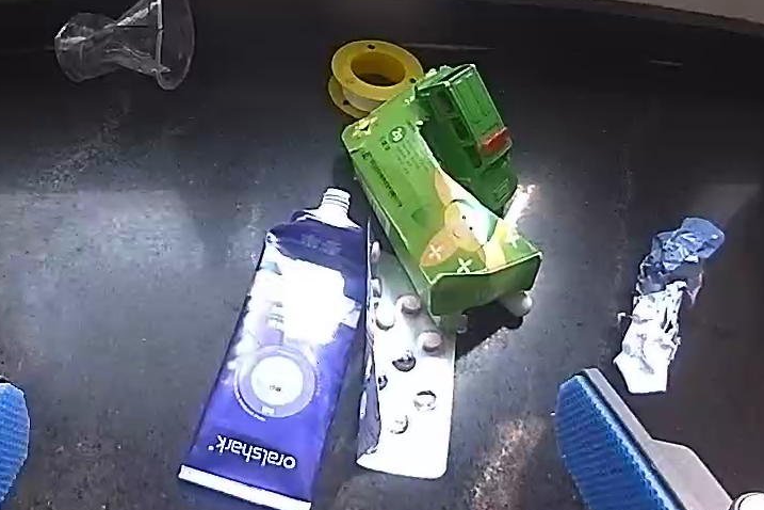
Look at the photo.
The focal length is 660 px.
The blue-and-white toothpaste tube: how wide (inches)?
2.0

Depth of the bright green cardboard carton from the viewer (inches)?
11.1

